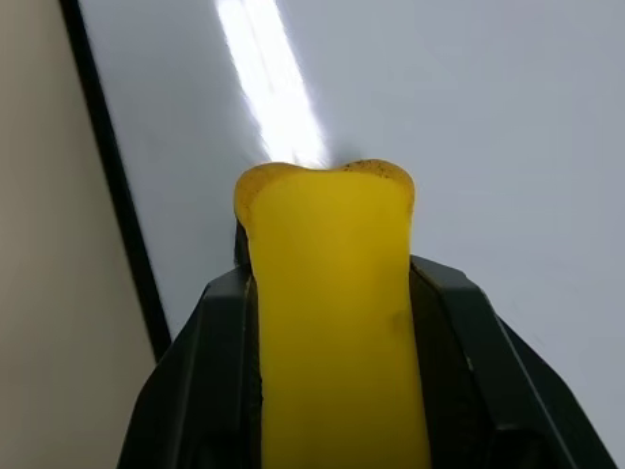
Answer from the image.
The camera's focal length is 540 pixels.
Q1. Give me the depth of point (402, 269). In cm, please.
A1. I'd estimate 9.0 centimeters.

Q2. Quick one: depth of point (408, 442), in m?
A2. Roughly 0.079 meters from the viewpoint.

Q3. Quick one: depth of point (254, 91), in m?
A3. I'd say 0.126 meters.

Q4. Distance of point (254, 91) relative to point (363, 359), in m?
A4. About 0.072 meters.

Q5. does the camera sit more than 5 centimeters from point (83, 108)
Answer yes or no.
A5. Yes.

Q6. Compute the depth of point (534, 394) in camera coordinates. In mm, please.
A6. Estimated at 65 millimeters.

